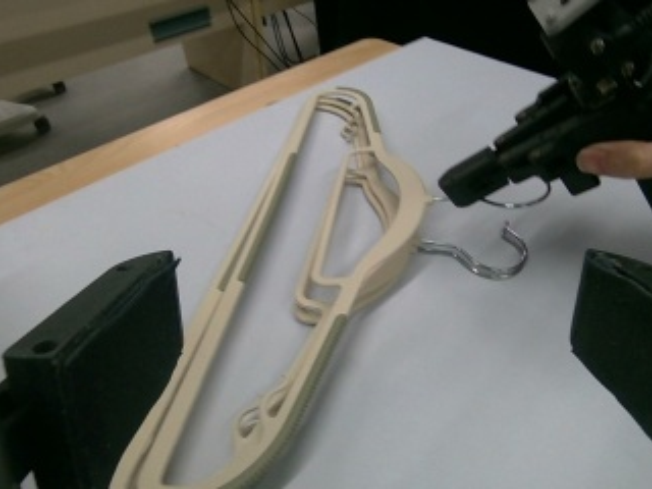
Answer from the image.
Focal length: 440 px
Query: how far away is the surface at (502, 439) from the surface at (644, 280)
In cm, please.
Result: 18 centimeters
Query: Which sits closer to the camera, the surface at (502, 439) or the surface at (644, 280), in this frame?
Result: the surface at (644, 280)
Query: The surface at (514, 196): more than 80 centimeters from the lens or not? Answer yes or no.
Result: no
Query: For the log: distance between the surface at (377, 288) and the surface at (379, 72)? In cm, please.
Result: 35 centimeters
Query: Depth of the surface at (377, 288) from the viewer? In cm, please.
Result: 30 centimeters
